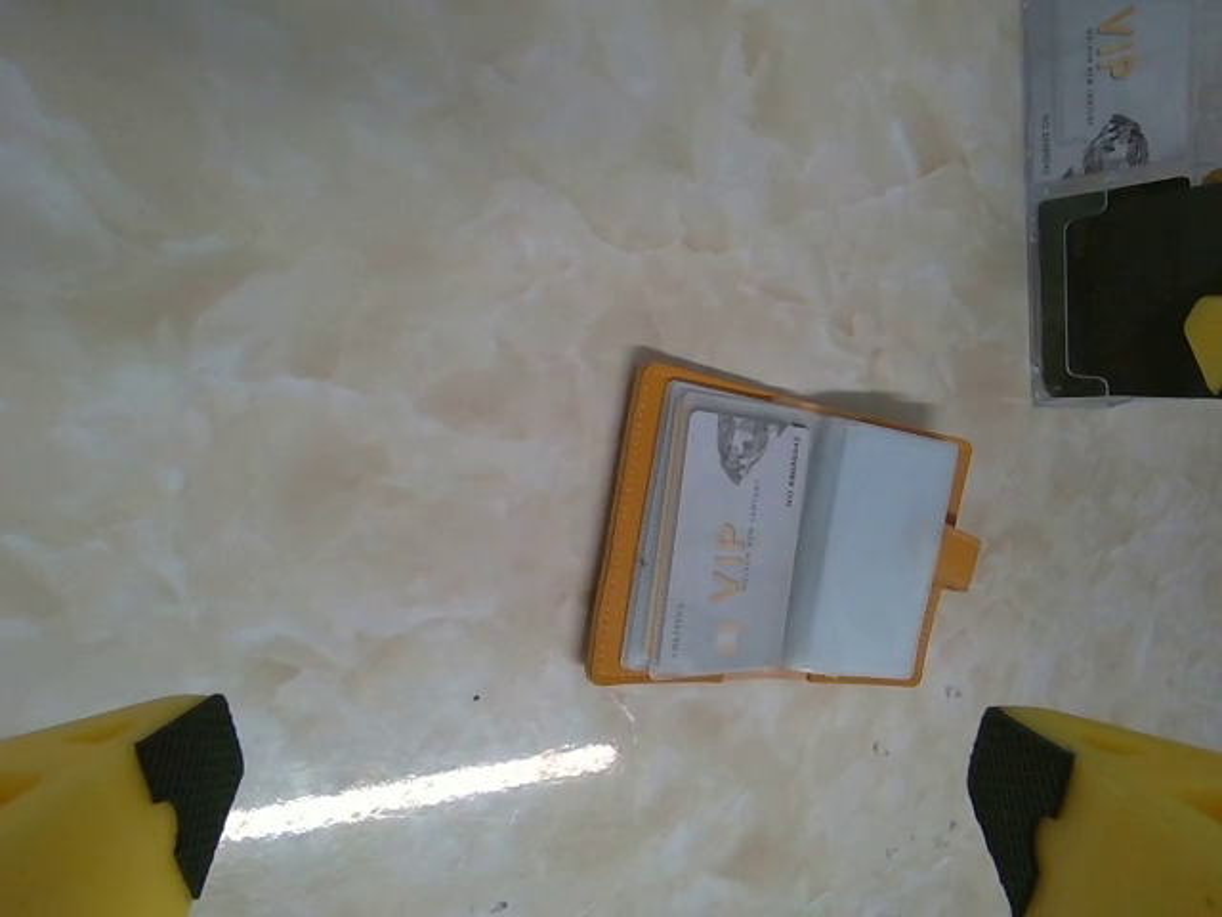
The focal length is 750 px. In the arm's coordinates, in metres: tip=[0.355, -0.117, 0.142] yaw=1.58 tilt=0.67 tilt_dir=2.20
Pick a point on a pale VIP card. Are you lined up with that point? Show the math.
Pale VIP card: at (736, 554)
Where the gripper would land if lowered straight down: (346, 557)
Gap right in the picture ≈ 0.126 m
Gap up in the picture ≈ -0.010 m
Picture right, in the arm's axes = (cos(yaw), sin(yaw)) = (cos(1.58), sin(1.58)) = (-0.009, 1.000)
Picture up, in the arm's axes = (-sin(yaw), cos(yaw)) = (-1.000, -0.009)
Move = gap right · picture right + gap up · picture up = 0.126 · (-0.009, 1.000) + (-0.010) · (-1.000, -0.009) = (0.009, 0.126) m
Target = tip + move = (0.355, -0.117) + (0.009, 0.126) = (0.364, 0.009) m
Distance to move = √(0.009² + 0.126²) = 0.126 m
Lined up (within 0.02 m)? 0.126 ≥ 0.02, so no
